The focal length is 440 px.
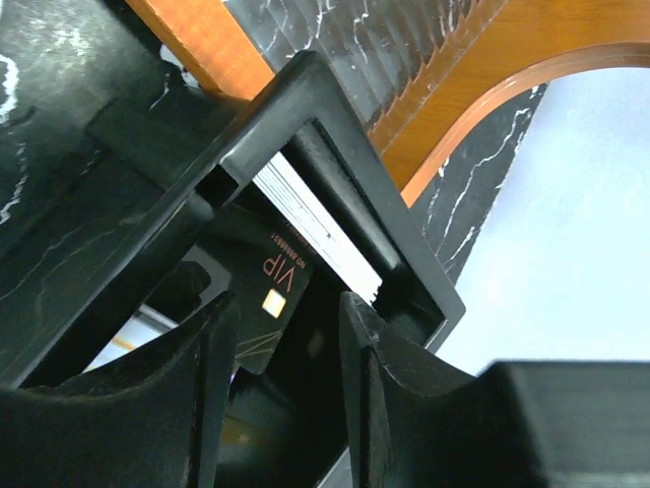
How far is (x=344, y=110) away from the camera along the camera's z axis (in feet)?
0.325

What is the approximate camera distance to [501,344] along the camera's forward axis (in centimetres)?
32.5

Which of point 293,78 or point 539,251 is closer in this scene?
point 293,78

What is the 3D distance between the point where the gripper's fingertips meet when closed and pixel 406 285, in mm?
44

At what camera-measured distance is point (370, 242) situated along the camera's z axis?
0.144 metres

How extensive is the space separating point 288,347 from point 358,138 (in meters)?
0.114

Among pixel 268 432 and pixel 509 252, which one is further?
pixel 509 252

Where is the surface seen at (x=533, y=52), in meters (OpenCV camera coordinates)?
(0.087, -0.080, 0.186)

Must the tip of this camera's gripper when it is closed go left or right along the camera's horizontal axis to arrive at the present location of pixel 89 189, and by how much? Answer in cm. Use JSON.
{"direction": "left", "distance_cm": 6.0}

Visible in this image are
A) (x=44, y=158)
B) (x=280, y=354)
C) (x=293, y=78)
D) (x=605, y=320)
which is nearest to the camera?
(x=293, y=78)

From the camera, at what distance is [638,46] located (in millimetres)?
160

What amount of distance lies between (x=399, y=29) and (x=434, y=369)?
0.166m

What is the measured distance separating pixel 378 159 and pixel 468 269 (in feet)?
0.768

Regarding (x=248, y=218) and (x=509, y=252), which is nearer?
(x=248, y=218)

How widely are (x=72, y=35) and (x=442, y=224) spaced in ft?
0.723

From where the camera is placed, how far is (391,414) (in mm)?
63

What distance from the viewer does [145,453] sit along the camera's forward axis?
2.45 inches

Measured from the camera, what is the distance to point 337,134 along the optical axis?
0.101 meters

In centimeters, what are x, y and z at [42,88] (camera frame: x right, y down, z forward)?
(-8.3, -4.5, 12.5)

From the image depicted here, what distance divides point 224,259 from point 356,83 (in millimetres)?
96

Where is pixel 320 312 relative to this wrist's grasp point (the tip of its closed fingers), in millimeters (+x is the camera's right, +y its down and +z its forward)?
(11, 11, 45)

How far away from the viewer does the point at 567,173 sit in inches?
12.41

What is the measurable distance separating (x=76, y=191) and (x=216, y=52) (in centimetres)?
6.3

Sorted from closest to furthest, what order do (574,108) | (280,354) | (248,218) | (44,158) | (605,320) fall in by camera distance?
(44,158) < (248,218) < (280,354) < (605,320) < (574,108)

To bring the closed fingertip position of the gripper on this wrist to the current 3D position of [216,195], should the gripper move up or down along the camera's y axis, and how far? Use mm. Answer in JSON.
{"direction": "up", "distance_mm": 29}

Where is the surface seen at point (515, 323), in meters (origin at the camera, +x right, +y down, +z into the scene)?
(0.137, 0.057, 0.320)

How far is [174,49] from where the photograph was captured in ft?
0.415
